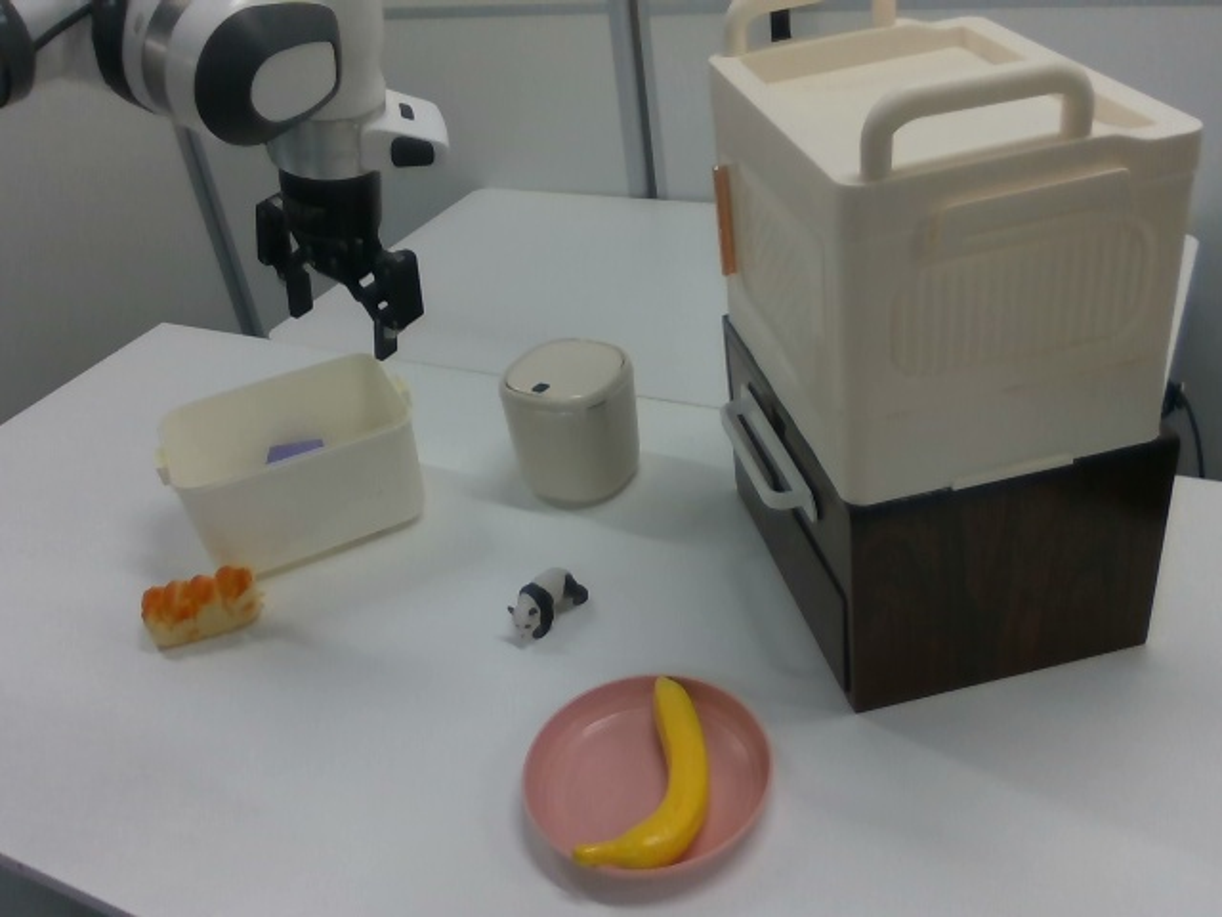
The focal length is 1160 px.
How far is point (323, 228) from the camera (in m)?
0.869
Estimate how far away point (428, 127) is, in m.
0.851
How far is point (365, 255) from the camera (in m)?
0.896
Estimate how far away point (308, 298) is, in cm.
99.3
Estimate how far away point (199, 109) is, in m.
0.707
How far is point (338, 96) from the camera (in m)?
0.798
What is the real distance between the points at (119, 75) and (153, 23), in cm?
4.8
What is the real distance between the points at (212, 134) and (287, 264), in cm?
22.1
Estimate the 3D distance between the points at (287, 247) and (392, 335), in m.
0.123
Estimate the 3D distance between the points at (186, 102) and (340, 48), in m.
0.116
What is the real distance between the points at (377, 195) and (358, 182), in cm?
2.5
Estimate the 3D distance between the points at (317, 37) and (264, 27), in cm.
3.7
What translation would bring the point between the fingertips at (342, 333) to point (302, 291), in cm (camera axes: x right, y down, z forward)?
-3.4, -3.6, 0.0
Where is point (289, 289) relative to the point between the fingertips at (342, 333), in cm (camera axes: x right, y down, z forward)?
-4.2, -3.5, -1.2
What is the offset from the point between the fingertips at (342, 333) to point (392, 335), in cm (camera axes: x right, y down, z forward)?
4.9, 0.6, -3.8
